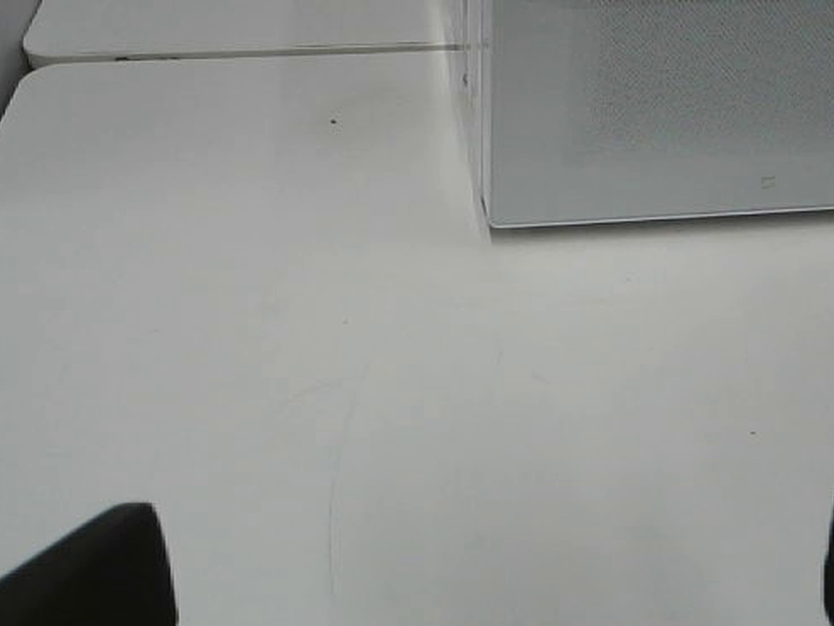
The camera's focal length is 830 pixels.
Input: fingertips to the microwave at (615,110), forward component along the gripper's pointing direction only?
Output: Roughly 41.3 centimetres.
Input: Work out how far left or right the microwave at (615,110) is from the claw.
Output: Around 7.3 centimetres to the right.
